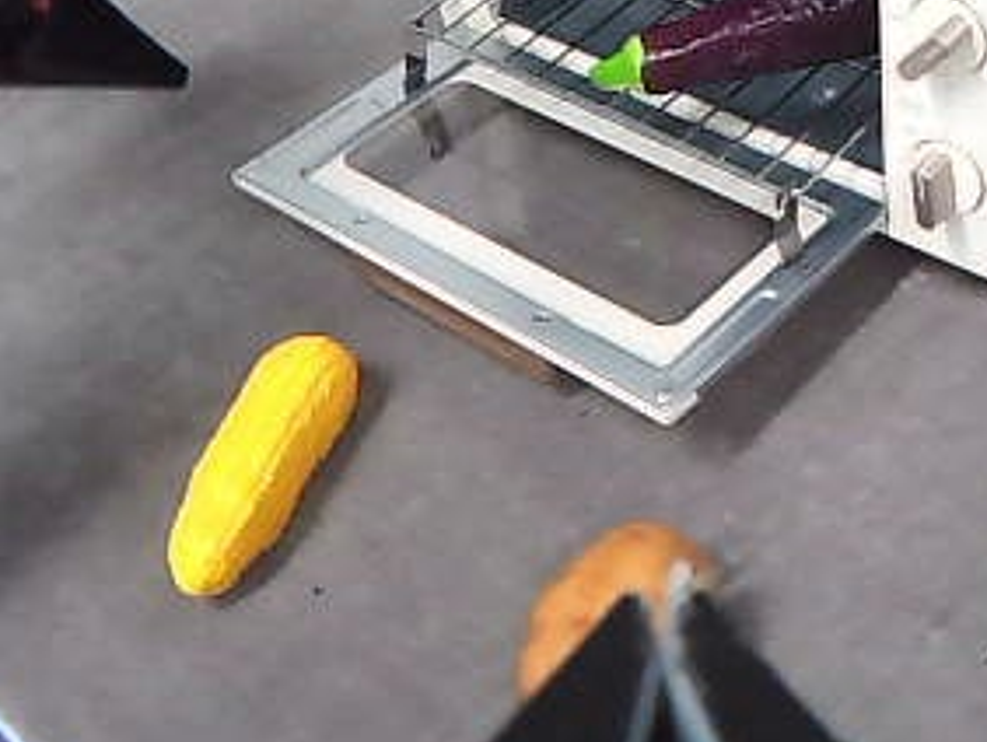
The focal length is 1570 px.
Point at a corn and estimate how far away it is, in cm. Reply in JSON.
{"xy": [285, 418], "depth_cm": 68.5}
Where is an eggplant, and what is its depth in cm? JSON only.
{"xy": [806, 19], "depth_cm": 71.6}
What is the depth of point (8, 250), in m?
0.840
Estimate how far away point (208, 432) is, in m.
0.734
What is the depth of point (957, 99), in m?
0.650
